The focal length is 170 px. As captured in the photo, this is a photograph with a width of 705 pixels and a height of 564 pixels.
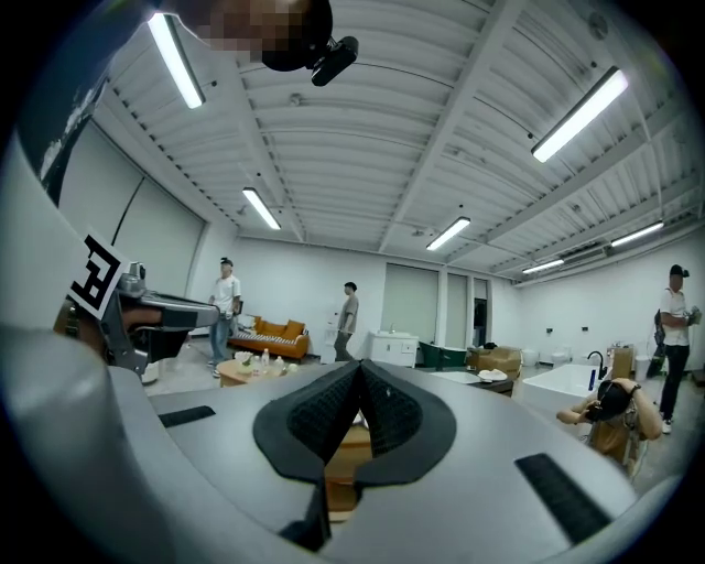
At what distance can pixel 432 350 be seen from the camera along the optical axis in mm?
3170

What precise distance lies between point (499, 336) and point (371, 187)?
16.705 feet

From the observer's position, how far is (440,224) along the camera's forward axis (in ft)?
8.87

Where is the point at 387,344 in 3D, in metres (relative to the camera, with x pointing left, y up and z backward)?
(-0.527, -1.276, -3.220)

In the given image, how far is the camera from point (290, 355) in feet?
9.34

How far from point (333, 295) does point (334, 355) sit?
4.248 feet

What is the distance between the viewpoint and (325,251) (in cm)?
392.2

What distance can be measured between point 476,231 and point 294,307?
4.06m

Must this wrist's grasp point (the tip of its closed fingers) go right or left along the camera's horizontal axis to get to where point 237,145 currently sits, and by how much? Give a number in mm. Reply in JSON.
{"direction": "left", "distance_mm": 1507}

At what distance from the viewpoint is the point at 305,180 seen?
2079 mm

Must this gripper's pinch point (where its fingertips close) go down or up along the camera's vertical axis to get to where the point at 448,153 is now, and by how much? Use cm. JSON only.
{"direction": "up", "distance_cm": 139.1}

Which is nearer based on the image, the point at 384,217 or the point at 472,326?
the point at 384,217

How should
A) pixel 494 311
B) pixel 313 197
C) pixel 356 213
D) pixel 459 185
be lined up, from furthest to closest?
pixel 494 311 → pixel 356 213 → pixel 313 197 → pixel 459 185

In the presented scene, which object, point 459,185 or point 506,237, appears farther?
point 506,237

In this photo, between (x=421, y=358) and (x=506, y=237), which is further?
(x=421, y=358)

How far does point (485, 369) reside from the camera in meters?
2.73

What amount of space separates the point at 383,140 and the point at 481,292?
479.3 centimetres

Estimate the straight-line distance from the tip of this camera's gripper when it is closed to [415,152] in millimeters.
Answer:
2054

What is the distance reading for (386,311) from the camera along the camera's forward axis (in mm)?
3872

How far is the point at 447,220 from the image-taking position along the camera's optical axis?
2.57 m

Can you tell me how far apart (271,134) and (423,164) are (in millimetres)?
1669

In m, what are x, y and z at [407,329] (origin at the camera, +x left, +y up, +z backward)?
(-1.106, -1.177, -3.849)

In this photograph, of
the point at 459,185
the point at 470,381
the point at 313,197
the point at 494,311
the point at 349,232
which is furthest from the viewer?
the point at 494,311

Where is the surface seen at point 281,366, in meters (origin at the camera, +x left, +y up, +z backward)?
(0.682, -0.732, -1.261)

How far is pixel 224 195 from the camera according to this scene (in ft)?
7.92

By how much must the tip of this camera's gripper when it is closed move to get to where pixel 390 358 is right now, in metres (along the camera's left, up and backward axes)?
(-0.604, -1.520, -3.070)

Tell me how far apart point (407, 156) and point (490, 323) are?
4.77 metres
